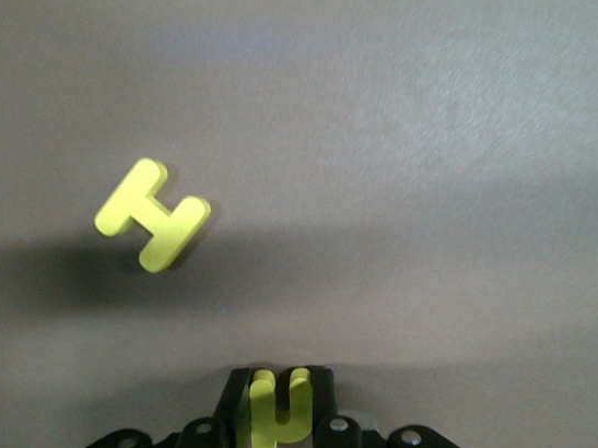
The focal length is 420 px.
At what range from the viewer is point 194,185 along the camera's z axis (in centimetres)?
15.6

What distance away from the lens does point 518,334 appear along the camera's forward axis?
0.15 metres

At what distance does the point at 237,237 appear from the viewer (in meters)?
0.16

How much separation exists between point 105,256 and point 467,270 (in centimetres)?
13.5

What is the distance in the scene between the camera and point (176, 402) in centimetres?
16.3

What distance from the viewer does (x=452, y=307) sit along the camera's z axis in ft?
0.51

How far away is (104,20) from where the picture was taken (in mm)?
154

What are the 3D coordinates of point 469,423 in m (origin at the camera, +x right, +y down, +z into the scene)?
(0.065, 0.077, 0.157)

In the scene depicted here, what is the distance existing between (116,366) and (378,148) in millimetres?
130

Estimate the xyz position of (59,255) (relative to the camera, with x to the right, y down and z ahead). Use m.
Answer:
(-0.091, 0.012, 0.161)

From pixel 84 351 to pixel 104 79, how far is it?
0.10 m

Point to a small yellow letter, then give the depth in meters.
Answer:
(278, 415), 0.150 meters

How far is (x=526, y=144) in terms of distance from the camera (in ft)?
0.49

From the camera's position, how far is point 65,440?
0.17m

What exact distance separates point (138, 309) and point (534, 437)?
0.523ft
